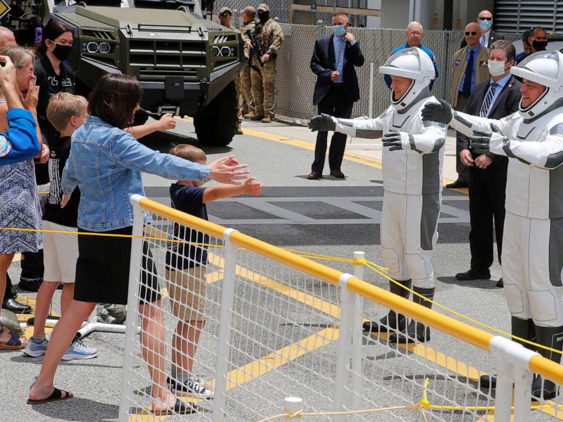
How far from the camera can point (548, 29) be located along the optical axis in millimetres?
31346

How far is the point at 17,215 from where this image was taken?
33.2ft

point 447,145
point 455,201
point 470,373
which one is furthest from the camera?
point 447,145

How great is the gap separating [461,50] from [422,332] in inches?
485

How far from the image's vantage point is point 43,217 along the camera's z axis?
32.8 ft

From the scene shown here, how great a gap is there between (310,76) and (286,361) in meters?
26.6

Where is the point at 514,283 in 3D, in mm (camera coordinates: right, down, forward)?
(1273, 399, 9123)

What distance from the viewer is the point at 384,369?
5.47 m

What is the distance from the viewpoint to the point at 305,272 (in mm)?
5497

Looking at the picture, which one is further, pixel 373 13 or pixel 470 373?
pixel 373 13

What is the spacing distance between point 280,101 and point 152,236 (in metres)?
27.6

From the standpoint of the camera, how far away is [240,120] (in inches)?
1176

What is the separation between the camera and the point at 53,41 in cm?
1321

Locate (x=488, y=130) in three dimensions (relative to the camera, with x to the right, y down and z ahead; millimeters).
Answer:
(1162, -454, 9380)

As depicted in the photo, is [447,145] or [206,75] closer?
[206,75]

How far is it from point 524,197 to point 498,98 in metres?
4.26

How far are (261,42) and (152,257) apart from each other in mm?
23939

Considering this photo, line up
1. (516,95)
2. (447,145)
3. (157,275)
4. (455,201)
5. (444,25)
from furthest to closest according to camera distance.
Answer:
(444,25)
(447,145)
(455,201)
(516,95)
(157,275)

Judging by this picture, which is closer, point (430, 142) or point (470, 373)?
point (470, 373)

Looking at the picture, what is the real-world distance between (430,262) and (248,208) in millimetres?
8111

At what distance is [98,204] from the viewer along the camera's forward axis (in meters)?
8.23

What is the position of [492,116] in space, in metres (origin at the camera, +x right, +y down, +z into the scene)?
(1.66, -0.74, 13.10)

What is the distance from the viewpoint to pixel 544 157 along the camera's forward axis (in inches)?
329
